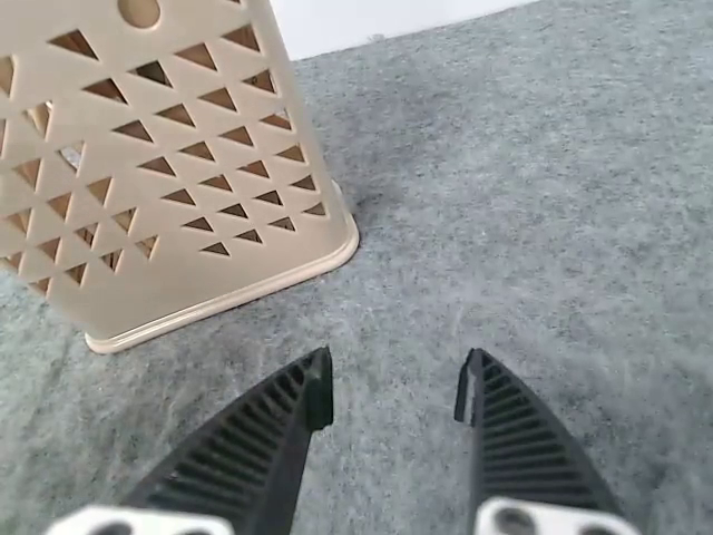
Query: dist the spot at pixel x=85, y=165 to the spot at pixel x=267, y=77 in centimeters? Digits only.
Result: 7.7
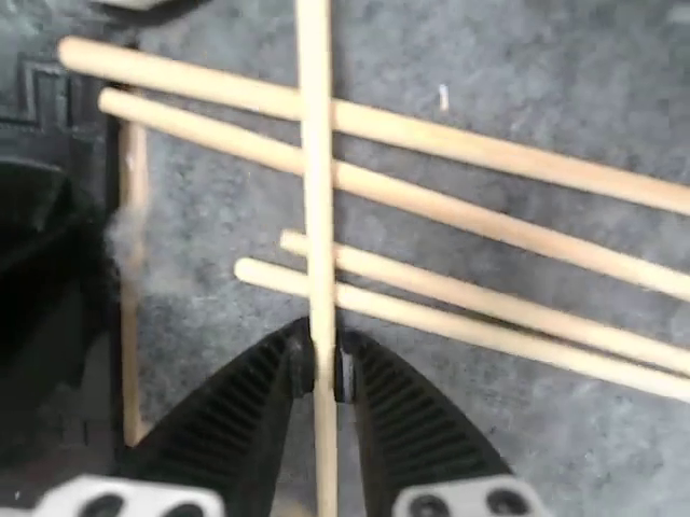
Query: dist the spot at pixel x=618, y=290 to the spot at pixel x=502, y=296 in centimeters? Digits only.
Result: 2.8
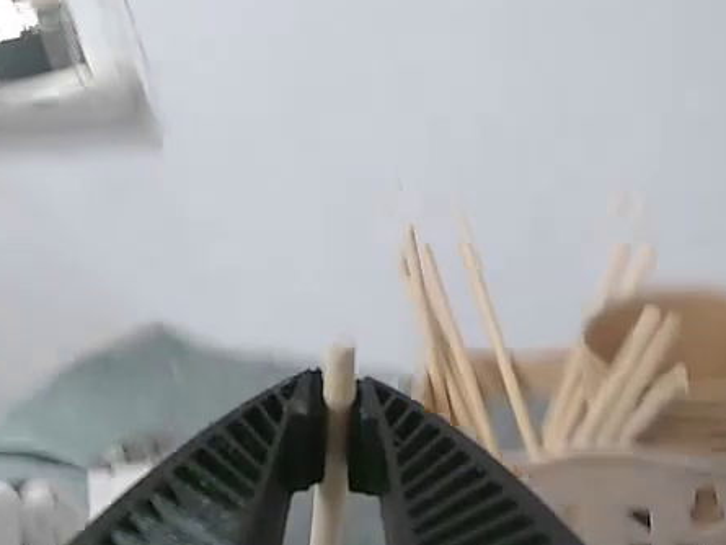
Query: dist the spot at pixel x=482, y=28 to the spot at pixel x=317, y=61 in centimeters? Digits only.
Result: 14.2
